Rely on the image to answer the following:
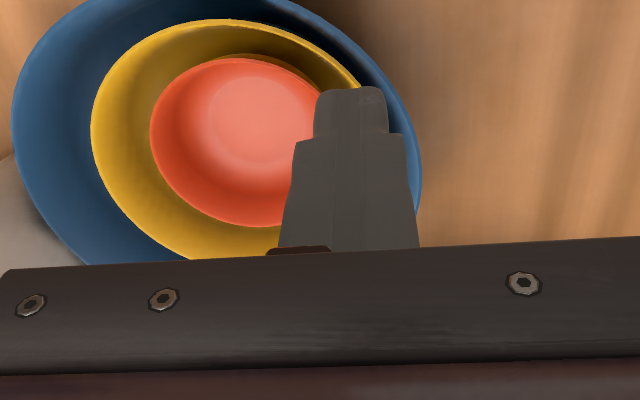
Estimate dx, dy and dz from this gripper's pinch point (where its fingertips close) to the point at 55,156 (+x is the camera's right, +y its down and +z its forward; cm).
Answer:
(-13.5, 0.5, 8.5)

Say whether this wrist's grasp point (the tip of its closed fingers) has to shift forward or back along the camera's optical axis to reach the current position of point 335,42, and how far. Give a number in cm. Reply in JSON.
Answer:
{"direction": "forward", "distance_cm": 5.2}

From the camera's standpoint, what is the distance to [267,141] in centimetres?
25.6

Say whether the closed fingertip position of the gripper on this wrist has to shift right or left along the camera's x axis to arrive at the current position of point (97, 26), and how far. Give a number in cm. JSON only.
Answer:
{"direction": "left", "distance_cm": 10.0}

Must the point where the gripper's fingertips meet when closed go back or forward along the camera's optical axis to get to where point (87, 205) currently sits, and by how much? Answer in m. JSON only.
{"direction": "forward", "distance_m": 0.106}

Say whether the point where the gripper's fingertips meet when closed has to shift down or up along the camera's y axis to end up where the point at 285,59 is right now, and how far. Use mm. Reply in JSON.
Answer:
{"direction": "up", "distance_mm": 38}

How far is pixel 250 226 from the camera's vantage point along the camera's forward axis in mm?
254

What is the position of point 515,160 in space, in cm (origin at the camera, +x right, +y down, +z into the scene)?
(10.5, -2.1, 27.9)

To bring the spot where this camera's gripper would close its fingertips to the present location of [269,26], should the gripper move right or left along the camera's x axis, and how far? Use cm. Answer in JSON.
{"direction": "left", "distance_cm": 2.8}

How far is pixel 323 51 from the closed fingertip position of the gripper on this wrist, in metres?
0.04

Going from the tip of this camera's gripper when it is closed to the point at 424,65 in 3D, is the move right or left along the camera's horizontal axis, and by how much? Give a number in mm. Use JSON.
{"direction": "right", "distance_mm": 40}

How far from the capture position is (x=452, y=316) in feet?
0.22

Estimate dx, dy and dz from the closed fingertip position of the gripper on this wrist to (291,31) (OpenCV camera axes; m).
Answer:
(-0.021, -0.041, 0.043)

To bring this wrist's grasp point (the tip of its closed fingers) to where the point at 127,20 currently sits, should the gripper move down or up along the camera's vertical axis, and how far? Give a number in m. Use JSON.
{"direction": "up", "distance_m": 0.050}

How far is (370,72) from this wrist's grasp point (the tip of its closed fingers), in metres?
0.05

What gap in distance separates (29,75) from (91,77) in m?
0.04

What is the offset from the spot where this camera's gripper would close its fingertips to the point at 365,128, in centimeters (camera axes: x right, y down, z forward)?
(0.2, 0.7, -2.8)

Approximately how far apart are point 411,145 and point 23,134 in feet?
0.54

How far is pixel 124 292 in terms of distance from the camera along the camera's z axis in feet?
0.26

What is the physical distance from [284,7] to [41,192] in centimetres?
14.8
